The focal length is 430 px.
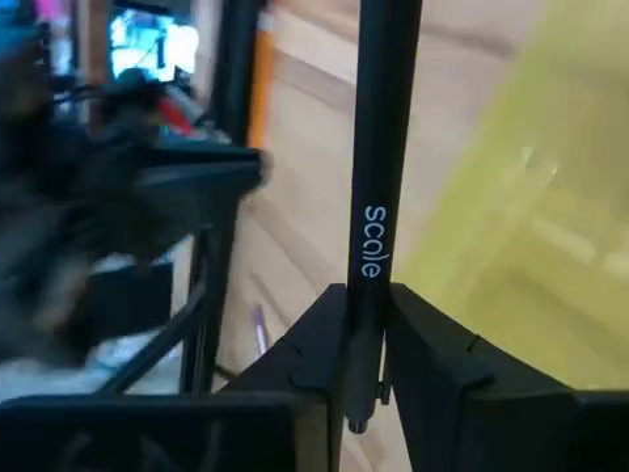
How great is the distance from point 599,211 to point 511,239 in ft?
0.142

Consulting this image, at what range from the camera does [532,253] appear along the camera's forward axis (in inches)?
7.86

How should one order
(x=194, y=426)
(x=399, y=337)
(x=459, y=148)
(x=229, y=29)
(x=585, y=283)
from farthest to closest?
(x=229, y=29) → (x=459, y=148) → (x=585, y=283) → (x=399, y=337) → (x=194, y=426)

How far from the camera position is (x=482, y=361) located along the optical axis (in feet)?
0.217

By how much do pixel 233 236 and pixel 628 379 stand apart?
1.301 ft

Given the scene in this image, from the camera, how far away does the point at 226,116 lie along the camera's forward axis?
45.5 centimetres

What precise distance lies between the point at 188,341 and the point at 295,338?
0.528 m

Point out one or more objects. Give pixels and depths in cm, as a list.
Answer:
- dark pen (379, 144): 7.8 cm

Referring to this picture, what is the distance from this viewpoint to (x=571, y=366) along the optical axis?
0.187m

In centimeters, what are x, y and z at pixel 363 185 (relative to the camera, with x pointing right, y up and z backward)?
(1.0, 1.0, -8.2)

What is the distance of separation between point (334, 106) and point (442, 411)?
0.975 feet

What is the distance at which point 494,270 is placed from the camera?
218 mm

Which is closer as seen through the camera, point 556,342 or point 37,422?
point 37,422

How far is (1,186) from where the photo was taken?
196 millimetres

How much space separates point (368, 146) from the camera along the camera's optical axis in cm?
7.8

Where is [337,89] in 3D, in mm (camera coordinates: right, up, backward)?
(18, 114, -333)

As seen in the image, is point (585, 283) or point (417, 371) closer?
point (417, 371)

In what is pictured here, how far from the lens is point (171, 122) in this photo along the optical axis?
268 mm
